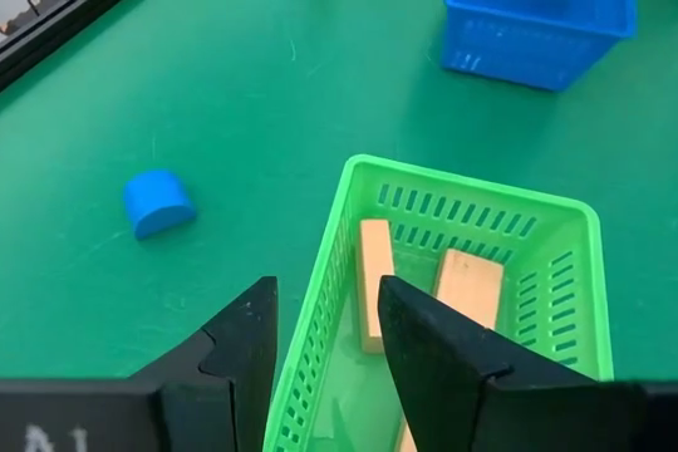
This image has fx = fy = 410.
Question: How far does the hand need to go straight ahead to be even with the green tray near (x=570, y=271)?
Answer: Counting only the direction the gripper points, the green tray near (x=570, y=271) is ahead of the jaw tips by 6.4 centimeters.

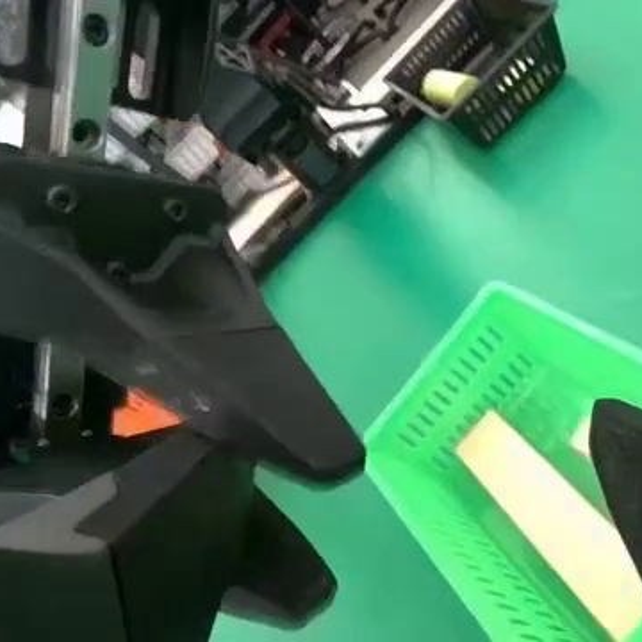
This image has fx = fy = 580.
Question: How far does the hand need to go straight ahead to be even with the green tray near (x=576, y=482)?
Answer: Counting only the direction the gripper points, the green tray near (x=576, y=482) is ahead of the jaw tips by 12.0 centimeters.

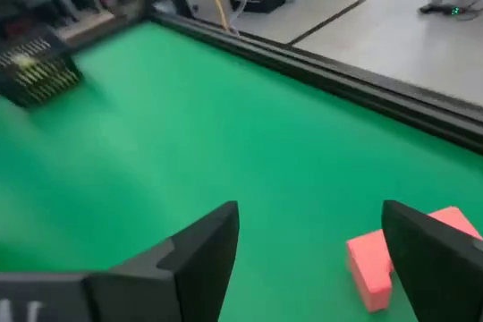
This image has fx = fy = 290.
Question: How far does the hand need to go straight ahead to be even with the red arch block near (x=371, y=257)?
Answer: Counting only the direction the gripper points, the red arch block near (x=371, y=257) is ahead of the jaw tips by 2.3 centimeters.

